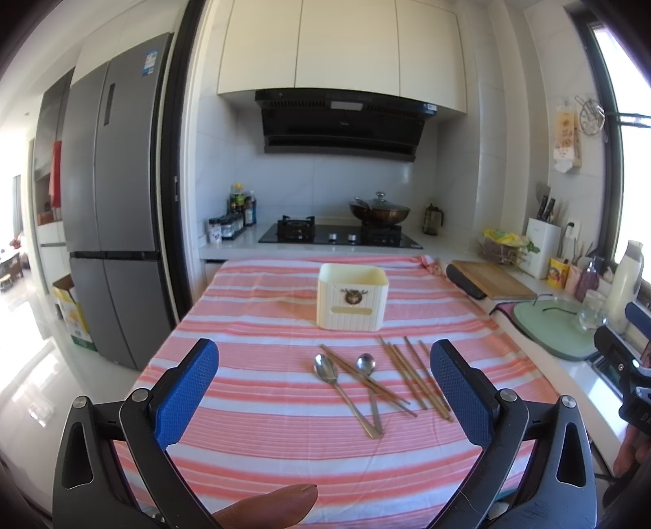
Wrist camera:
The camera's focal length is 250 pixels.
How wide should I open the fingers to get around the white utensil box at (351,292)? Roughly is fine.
16 centimeters

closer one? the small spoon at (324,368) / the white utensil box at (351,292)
the small spoon

